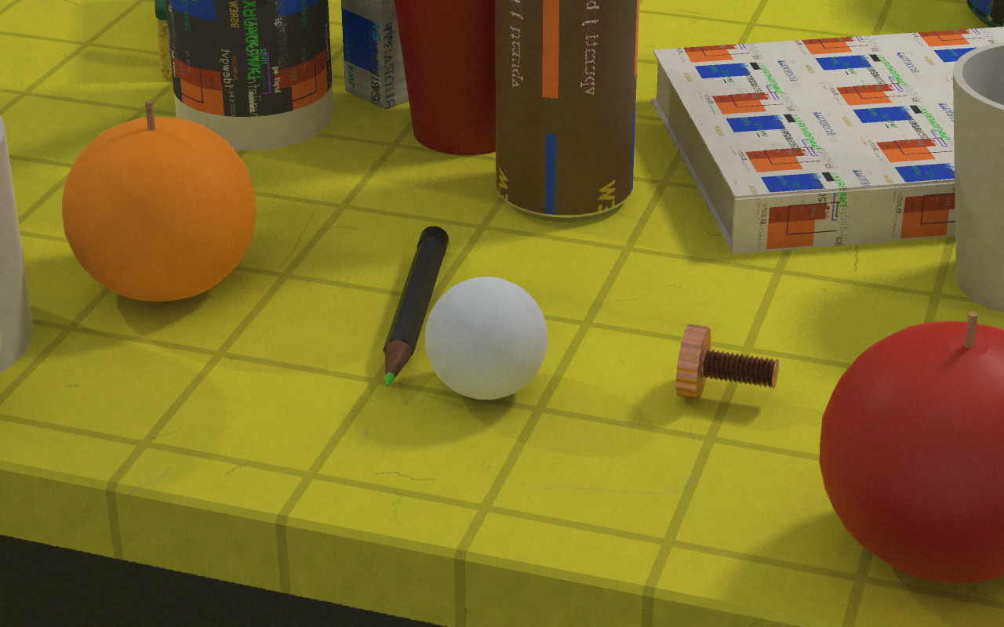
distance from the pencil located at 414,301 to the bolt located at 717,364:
11.1 centimeters
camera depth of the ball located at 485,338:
63.0 centimeters
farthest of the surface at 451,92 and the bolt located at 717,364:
The surface at 451,92
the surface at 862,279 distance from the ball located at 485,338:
16.5 centimeters
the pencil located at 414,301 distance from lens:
69.0 centimeters
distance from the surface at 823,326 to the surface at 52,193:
30.4 centimeters
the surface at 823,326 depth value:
69.4 centimeters
